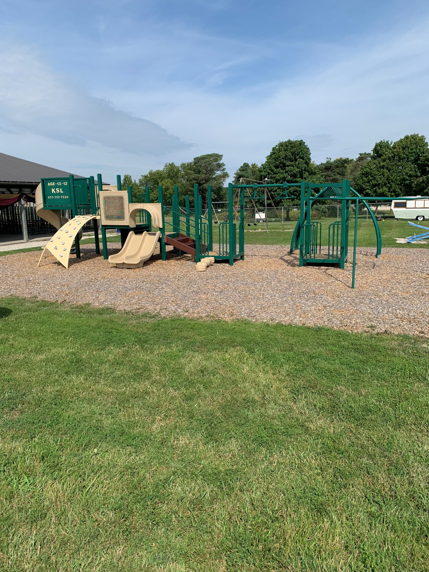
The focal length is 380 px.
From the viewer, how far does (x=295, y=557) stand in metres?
2.10

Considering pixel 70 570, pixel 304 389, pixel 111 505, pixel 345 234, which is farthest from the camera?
pixel 345 234

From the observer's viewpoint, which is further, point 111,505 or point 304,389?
point 304,389

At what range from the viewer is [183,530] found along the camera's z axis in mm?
2277

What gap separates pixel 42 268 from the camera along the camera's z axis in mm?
11898

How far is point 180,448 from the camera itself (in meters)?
3.02

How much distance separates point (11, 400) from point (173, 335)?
2.32 m

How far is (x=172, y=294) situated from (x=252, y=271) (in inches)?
133

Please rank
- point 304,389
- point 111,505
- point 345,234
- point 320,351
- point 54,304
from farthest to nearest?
point 345,234 > point 54,304 > point 320,351 > point 304,389 > point 111,505

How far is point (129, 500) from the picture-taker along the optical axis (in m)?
2.52

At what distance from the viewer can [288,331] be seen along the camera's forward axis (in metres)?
5.65

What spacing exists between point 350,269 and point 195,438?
28.5ft

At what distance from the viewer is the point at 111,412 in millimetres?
3551

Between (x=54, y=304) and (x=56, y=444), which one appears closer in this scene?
(x=56, y=444)

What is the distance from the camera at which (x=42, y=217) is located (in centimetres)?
1469

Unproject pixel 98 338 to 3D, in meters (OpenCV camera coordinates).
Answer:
(-1.66, 0.75, 5.52)

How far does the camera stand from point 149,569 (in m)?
2.05

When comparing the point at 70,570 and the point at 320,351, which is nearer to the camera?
the point at 70,570

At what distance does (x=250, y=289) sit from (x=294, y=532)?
6456mm

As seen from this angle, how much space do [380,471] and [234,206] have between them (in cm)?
4937

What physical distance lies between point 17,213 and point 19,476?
2751 cm

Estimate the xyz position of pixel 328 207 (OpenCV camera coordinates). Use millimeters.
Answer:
(10563, -7289, 35531)

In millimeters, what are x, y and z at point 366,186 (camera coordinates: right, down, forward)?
(18269, -11893, 46125)
